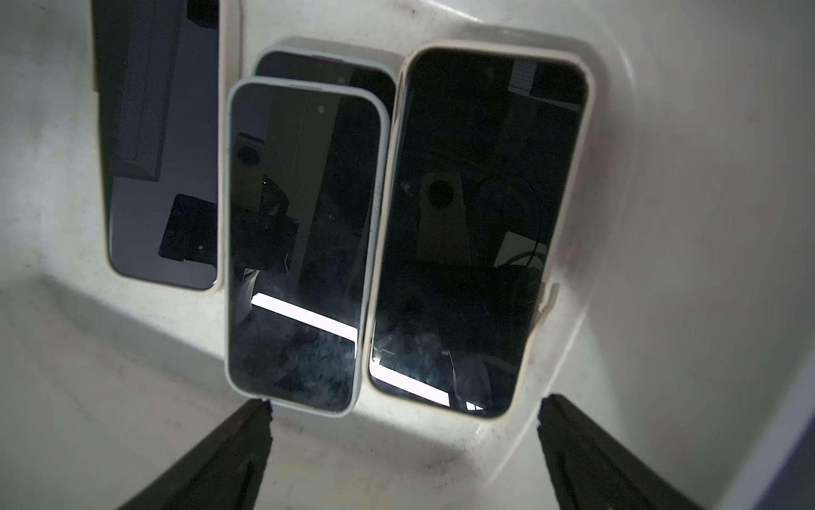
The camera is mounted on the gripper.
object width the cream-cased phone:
7.8 centimetres
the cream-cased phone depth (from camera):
12.9 centimetres
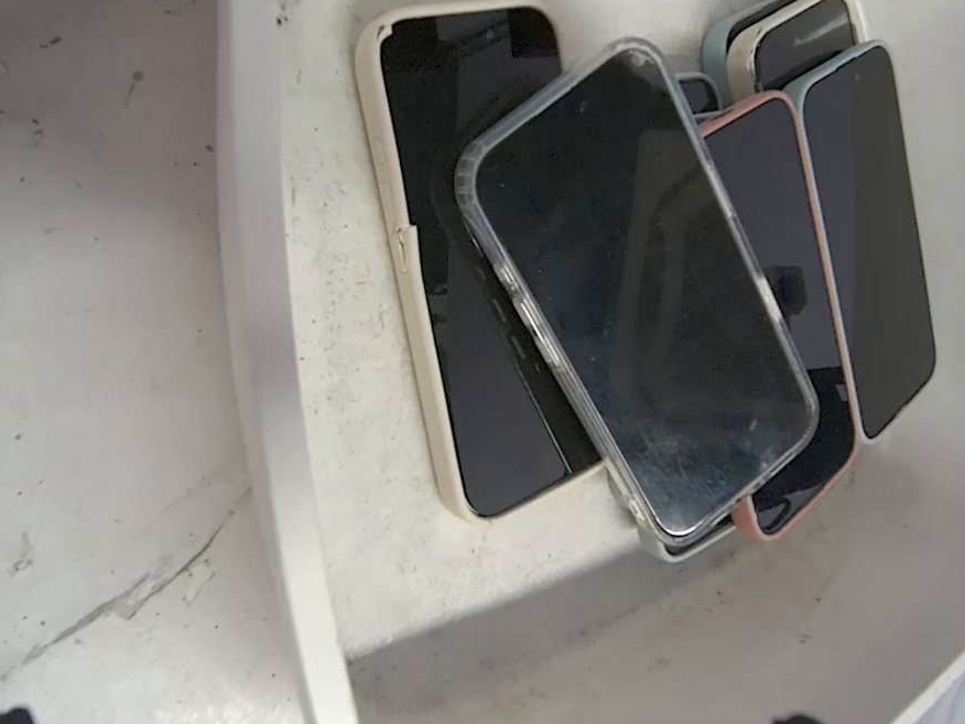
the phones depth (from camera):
24.3 centimetres
